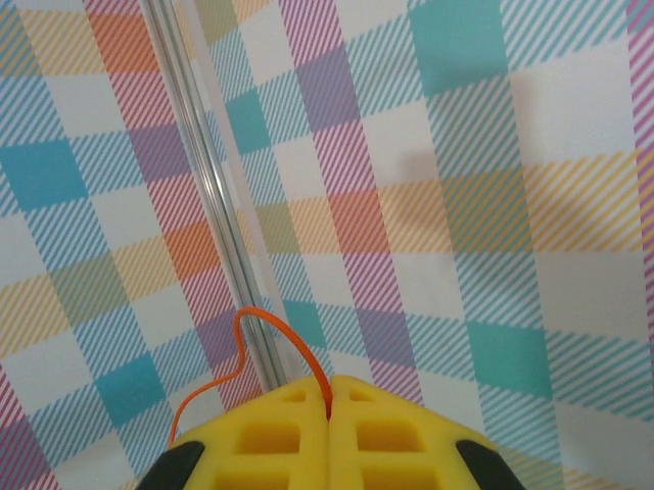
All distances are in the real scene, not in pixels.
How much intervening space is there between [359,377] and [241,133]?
44.0 cm

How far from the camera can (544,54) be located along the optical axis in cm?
34.1

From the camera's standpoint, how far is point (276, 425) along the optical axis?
72 millimetres

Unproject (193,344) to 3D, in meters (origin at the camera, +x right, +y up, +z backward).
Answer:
(-0.226, -0.173, -0.704)

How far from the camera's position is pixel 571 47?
327 mm

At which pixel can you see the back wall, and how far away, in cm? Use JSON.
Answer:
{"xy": [461, 204], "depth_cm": 43.6}

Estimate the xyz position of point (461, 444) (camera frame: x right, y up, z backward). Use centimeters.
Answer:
(2.2, -3.1, -6.2)

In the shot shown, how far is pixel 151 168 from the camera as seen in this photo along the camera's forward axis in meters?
0.66

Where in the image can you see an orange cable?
(275,321)

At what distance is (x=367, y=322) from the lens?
598 millimetres

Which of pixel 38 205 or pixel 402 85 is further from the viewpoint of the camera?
pixel 38 205

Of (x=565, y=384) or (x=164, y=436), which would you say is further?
(x=164, y=436)

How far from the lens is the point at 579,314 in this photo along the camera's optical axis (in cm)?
39.1

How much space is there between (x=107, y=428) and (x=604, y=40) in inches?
29.81

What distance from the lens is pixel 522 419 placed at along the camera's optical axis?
472 mm

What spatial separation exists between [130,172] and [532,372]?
2.062 ft

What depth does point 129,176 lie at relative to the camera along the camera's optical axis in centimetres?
63.3

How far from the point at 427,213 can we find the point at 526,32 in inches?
7.88

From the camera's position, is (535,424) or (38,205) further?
(38,205)
